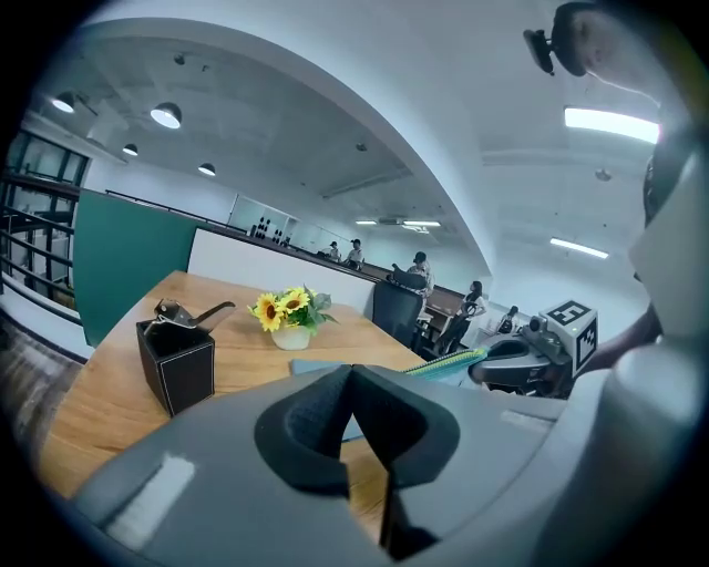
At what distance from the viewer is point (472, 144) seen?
173.2 cm

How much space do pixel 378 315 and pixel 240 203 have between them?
565.2 cm

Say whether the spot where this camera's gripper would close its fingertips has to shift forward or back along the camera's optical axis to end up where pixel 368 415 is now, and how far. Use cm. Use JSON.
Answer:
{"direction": "back", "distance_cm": 2.7}

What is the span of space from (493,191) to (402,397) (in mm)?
3947

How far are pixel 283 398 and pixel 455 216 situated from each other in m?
2.70

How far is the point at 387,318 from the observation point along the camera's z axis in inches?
49.42

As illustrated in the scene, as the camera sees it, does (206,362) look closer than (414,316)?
Yes

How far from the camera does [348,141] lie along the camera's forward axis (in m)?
2.56

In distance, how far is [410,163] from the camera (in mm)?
1448

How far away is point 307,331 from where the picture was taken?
1.439 feet

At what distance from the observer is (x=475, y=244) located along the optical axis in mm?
2600

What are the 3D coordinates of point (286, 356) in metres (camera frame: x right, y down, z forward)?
(-0.177, 0.194, 0.397)

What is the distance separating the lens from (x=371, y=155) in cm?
281.2

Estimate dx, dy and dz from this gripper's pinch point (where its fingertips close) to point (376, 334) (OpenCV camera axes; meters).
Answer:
(0.097, 0.205, 0.674)

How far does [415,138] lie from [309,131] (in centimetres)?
243.8

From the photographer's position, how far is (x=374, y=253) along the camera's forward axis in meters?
5.43

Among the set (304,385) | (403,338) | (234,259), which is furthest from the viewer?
(403,338)

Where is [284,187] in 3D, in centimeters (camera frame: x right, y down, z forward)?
(-217.6, -292.4, 455.4)

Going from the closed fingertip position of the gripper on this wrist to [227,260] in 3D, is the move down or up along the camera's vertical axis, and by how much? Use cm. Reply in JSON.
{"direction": "up", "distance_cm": 15.0}

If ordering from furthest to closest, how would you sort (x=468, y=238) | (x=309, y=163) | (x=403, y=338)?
1. (x=309, y=163)
2. (x=468, y=238)
3. (x=403, y=338)

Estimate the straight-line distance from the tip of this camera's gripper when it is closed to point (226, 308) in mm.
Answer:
195

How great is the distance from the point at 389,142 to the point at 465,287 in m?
3.93

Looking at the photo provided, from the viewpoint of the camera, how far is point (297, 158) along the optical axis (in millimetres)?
3577

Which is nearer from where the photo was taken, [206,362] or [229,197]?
[206,362]

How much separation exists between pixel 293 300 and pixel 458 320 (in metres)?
1.97

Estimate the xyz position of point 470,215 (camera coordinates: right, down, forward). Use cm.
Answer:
(175.8, -101.3, 214.5)
